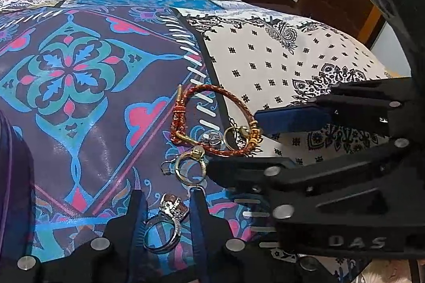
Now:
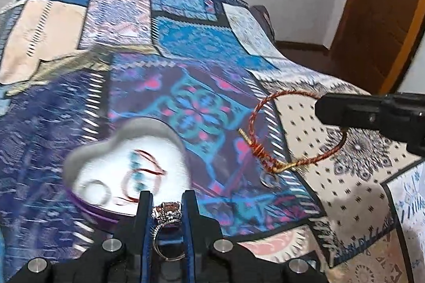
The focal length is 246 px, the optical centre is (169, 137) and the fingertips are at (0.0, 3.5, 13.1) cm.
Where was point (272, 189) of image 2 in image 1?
[191, 192]
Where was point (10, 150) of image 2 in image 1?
out of view
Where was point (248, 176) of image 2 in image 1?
[146, 171]
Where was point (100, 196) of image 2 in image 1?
out of view
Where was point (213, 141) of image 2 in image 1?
[86, 115]
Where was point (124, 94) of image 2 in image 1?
out of view
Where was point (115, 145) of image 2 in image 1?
out of view
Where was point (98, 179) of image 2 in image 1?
out of view
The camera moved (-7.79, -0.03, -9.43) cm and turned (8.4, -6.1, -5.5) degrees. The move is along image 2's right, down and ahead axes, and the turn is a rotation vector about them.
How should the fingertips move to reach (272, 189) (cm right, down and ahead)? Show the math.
In image 1: (191, 192)
Lens distortion: too large to triangulate
Depth by eye ≈ 22.0 cm
Right of the camera ≈ 10.0 cm
Down from the camera ≈ 5.1 cm
Offset = (right, down, depth) - fingertips = (10.0, 5.1, 22.0) - (0.0, 3.5, 13.1) = (10.0, 1.6, 8.9) cm
Is that point where the fingertips would close? no
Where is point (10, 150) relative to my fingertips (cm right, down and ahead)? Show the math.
In image 1: out of view, so can't triangulate
Depth by eye ≈ 20.6 cm
Right of the camera ≈ -15.7 cm
Down from the camera ≈ 1.3 cm
Offset = (right, down, depth) - fingertips = (-15.7, 1.3, 20.6) - (0.0, 3.5, 13.1) = (-15.7, -2.2, 7.5) cm
Is that point where the fingertips would close? no
